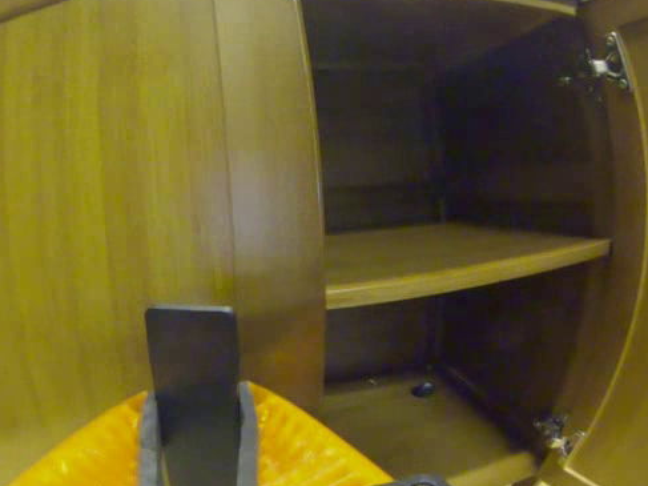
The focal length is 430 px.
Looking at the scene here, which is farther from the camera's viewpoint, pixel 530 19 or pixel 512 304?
pixel 512 304

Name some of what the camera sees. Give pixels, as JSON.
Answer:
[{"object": "shelf", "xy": [450, 256]}]

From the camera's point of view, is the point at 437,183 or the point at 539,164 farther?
the point at 437,183

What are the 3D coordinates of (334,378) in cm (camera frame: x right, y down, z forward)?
(3.1, 25.8, 69.3)

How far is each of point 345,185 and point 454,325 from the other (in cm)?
31.8

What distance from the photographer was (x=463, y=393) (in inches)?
23.92

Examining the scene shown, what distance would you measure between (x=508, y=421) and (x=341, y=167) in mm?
482

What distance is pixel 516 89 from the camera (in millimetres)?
452

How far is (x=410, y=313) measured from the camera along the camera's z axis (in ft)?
2.32

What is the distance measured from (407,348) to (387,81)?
0.49 metres

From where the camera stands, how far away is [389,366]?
0.72m

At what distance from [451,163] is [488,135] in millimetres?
117

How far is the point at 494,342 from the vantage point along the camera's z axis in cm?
56.0

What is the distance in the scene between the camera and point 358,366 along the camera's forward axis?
70.1cm

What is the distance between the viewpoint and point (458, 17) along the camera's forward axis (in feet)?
1.09

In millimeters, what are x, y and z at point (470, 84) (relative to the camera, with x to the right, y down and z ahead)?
(223, -237, 546)

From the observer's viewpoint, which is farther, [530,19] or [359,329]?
[359,329]

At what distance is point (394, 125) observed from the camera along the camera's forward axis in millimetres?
643
